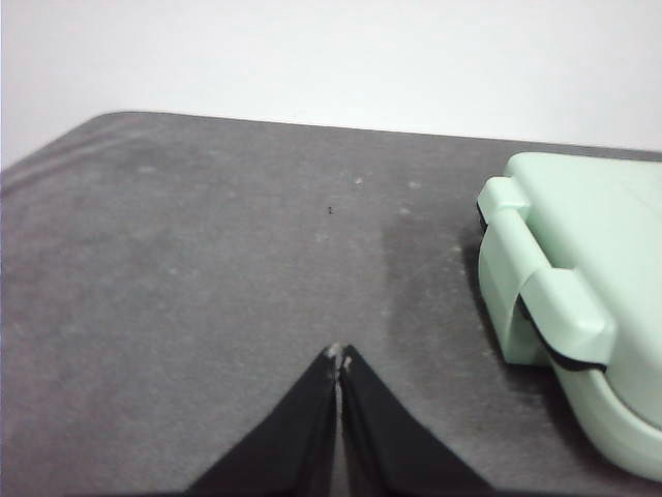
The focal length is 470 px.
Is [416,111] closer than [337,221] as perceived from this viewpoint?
No

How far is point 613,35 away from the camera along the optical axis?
2.068 ft

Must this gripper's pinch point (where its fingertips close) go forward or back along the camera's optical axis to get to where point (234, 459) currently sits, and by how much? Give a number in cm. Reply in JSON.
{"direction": "back", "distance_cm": 5.0}

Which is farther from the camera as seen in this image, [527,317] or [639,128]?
[639,128]

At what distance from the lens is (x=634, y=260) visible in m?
0.247

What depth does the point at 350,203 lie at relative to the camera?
0.481 meters

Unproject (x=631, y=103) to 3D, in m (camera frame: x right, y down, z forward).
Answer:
(0.419, -0.209, 0.675)

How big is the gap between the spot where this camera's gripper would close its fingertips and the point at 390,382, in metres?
0.168

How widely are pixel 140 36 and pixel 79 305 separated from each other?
47.6cm

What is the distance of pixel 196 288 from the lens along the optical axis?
0.343 m

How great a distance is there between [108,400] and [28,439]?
0.039m

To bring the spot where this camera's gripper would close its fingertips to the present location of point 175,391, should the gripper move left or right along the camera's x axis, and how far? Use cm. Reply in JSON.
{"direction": "left", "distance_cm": 9.2}

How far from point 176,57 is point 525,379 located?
0.611m

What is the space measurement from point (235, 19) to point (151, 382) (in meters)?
0.532

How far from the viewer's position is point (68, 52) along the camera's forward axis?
0.659 metres

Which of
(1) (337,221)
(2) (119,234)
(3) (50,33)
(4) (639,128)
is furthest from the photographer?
(4) (639,128)

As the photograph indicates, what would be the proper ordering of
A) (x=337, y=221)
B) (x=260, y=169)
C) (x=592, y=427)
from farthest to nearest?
1. (x=260, y=169)
2. (x=337, y=221)
3. (x=592, y=427)

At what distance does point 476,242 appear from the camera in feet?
1.414

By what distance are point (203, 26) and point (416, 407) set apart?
586 mm

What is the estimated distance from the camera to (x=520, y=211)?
12.62 inches

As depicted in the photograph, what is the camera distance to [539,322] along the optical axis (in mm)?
238

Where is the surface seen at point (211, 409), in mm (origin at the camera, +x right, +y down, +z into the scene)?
(-69, 87, 255)

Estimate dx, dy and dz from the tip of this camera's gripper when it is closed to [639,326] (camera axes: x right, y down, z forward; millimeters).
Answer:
(130, 4, 83)

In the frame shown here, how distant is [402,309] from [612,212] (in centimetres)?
14.8

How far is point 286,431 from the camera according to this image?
8.0 centimetres

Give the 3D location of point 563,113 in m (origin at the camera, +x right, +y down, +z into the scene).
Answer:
(0.326, -0.197, 0.686)

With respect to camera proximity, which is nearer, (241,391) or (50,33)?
(241,391)
